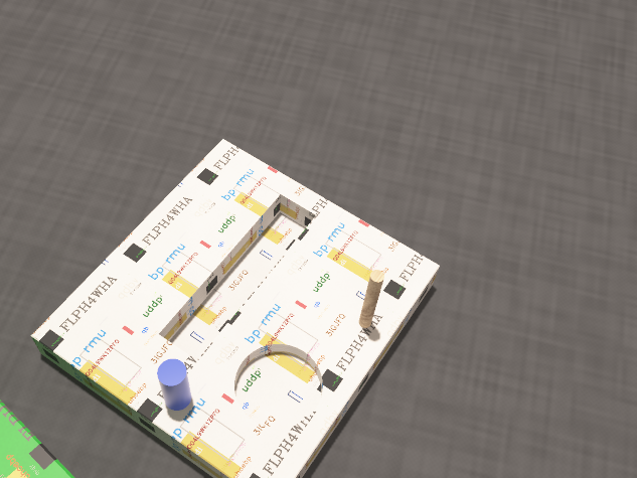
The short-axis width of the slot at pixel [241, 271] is 2.1 centimeters.
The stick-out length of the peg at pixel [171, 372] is 2.8 centimeters.
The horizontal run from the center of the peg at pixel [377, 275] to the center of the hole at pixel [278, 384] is 4.9 centimeters.
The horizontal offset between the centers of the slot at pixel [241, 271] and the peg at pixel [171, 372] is 6.5 centimeters.
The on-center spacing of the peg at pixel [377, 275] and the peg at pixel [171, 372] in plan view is 8.8 centimeters.
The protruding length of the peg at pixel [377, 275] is 4.3 centimeters.
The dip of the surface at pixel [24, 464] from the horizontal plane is 0 degrees.
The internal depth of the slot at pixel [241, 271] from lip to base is 1.6 centimeters.
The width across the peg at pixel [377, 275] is 0.6 centimeters.
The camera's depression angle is 58 degrees.
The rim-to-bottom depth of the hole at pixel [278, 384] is 0.9 centimeters.
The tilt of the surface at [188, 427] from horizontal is 0 degrees.
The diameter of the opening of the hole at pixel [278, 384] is 3.8 centimeters.
